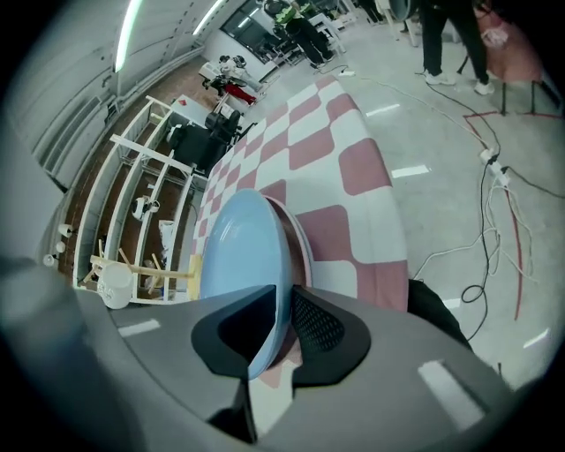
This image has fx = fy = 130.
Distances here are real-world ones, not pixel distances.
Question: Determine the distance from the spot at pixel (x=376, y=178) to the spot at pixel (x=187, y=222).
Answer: Approx. 2.78 metres

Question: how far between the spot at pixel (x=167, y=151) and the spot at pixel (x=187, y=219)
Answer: Approx. 1.40 metres

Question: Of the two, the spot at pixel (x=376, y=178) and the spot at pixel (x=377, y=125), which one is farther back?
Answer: The spot at pixel (x=377, y=125)

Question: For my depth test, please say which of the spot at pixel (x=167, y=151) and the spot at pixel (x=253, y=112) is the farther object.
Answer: The spot at pixel (x=253, y=112)

